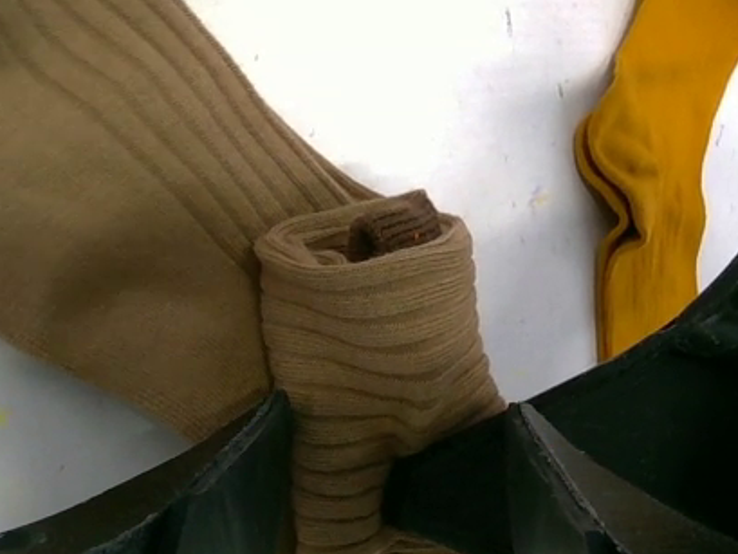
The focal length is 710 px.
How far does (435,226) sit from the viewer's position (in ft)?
0.533

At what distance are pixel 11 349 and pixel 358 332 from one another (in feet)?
0.215

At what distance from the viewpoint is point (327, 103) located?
195 millimetres

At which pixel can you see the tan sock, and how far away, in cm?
[374,365], 14.8 cm

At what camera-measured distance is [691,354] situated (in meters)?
0.125

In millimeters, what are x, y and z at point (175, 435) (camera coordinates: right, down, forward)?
(-42, 35, 155)

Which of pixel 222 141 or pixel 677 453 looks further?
pixel 222 141

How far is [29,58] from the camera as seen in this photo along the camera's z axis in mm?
141

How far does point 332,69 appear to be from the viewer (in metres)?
0.197

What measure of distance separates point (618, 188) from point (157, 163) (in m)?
0.184

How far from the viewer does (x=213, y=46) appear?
0.528 feet

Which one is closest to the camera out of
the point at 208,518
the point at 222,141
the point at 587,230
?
the point at 208,518

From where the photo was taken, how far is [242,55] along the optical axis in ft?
0.587

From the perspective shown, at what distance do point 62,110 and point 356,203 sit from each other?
6.7 cm

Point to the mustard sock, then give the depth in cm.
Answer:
(663, 130), 30.5 cm

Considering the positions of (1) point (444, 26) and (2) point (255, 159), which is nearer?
(2) point (255, 159)

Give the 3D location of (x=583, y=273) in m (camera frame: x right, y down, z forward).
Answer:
(0.083, -0.001, 0.267)

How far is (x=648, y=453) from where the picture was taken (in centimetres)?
13.0

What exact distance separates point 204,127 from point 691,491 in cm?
12.3
